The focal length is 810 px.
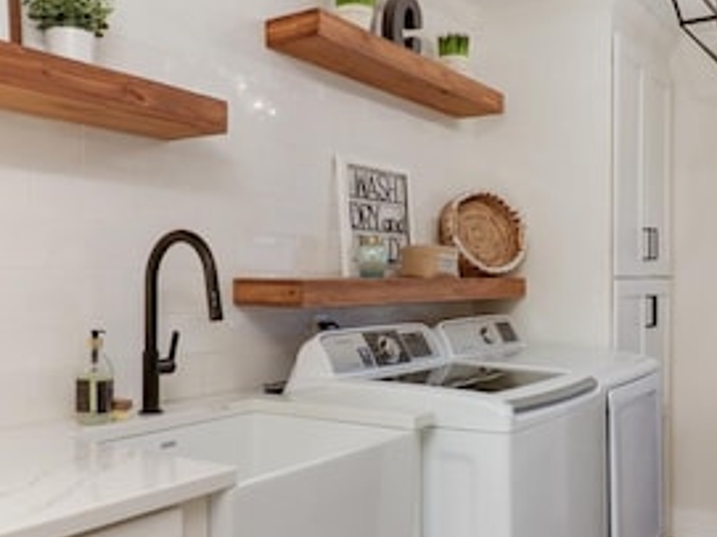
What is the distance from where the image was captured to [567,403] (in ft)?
6.91

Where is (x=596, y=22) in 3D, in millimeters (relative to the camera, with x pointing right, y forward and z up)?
(958, 3223, 977)

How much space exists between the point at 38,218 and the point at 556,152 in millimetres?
2144

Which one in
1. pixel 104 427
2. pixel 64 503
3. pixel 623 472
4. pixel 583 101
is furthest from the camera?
pixel 583 101

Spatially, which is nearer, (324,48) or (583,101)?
(324,48)

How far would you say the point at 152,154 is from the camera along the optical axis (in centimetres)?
211

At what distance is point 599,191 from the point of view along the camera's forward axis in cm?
321

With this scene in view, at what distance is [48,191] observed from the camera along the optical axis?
189 cm

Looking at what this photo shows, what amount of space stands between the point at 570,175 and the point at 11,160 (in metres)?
2.18

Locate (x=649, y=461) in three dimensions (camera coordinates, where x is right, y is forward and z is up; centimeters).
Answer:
(98, 263, -65)

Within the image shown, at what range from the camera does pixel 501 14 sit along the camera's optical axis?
11.5ft

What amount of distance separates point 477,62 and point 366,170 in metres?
1.03

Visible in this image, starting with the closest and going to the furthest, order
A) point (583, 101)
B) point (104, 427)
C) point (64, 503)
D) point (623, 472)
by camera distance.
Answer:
point (64, 503) < point (104, 427) < point (623, 472) < point (583, 101)

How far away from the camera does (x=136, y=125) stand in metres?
1.96

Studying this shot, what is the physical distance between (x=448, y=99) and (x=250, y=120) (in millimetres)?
940

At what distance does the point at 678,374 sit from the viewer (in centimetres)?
374

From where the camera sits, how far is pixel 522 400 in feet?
6.26

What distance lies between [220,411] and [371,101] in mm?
1307

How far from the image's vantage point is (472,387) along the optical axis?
7.01 ft

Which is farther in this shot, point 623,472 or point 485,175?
point 485,175

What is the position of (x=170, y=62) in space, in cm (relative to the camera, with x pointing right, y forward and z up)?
(-47, 216, 52)

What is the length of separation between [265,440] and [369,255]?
29.2 inches
